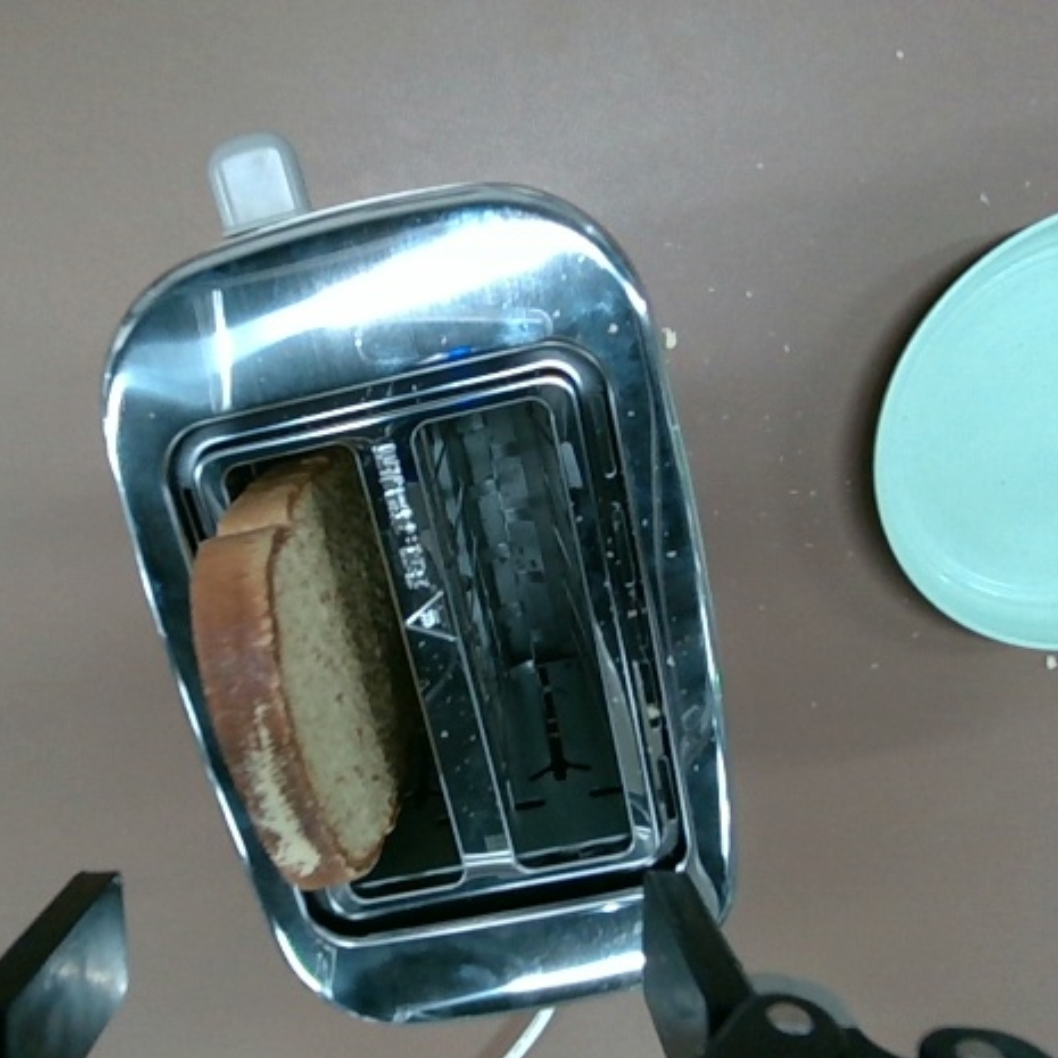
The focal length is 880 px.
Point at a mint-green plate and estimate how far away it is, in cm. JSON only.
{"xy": [1018, 449], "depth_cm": 40.1}
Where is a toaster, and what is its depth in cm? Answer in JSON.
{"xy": [458, 335], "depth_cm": 22.0}
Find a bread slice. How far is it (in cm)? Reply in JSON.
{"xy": [294, 620], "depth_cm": 21.5}
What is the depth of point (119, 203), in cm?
38.7
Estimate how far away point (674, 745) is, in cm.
25.2
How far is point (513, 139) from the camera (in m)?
0.376
